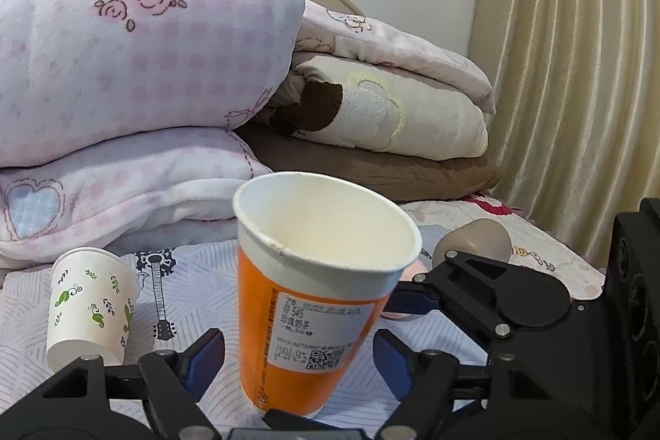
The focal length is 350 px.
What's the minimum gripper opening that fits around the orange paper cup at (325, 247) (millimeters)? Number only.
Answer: 65
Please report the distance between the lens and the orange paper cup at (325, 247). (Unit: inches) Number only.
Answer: 7.3
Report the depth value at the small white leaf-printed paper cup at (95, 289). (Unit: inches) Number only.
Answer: 7.8
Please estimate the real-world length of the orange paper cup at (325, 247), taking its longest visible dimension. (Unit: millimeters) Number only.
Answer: 112
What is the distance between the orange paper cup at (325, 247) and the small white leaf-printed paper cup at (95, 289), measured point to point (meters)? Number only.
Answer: 0.151
